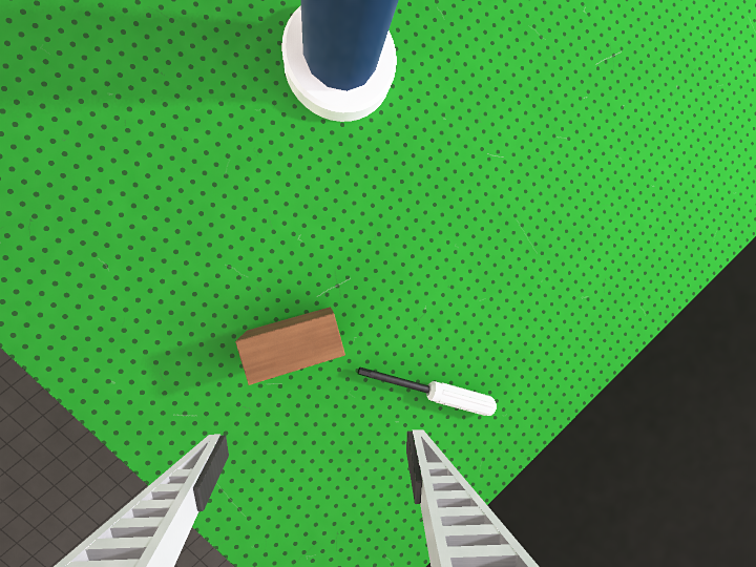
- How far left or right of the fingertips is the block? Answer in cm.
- 3.3 cm left
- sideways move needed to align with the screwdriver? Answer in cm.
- 8.6 cm right
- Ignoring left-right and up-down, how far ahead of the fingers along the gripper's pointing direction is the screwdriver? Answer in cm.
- 13.8 cm
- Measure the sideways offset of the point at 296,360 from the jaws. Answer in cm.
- 2.9 cm left
